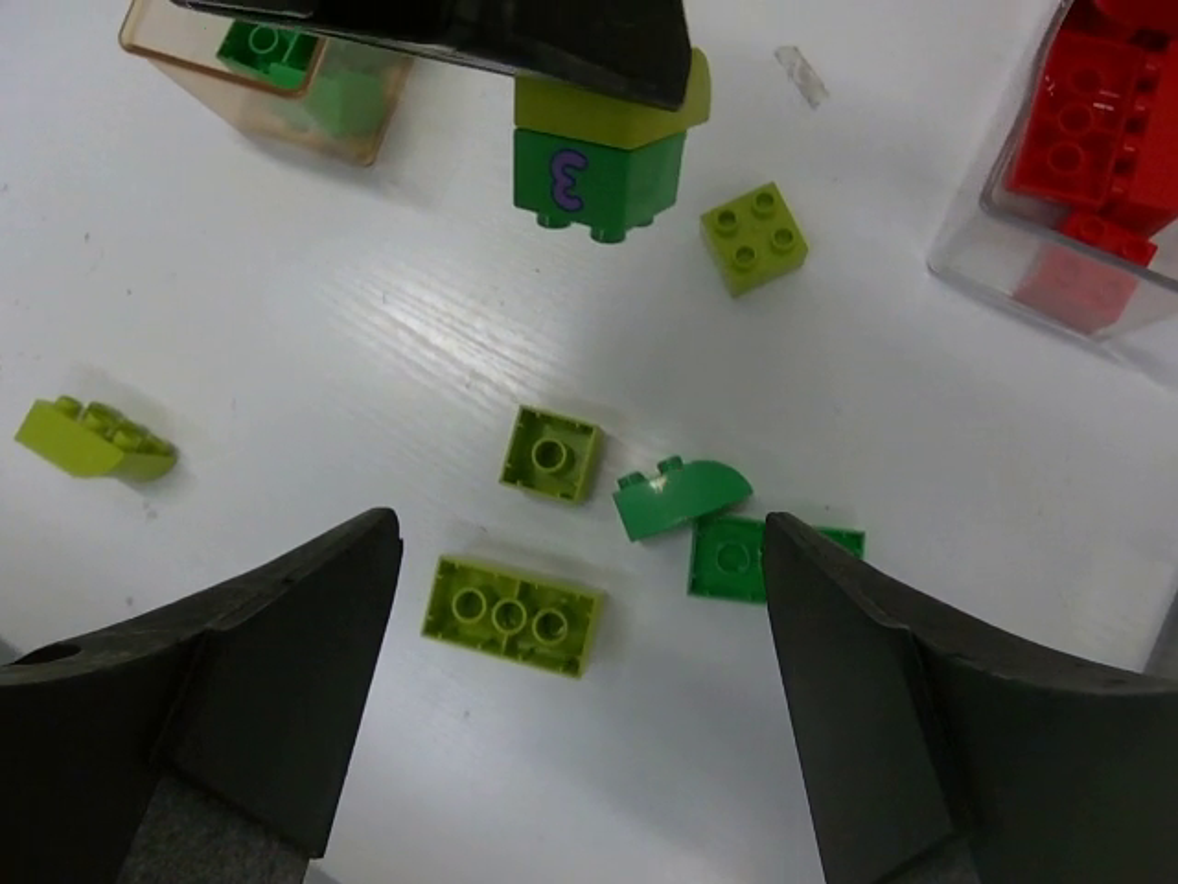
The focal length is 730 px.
Please work out how wide the square lime brick near 554,450 is. Reply in plain English.
=> The square lime brick near 554,450 measures 3.4 cm across.
Estimate depth: the square lime brick near 554,450. Reply in plain English.
=> The distance from the camera to the square lime brick near 554,450 is 28.2 cm.
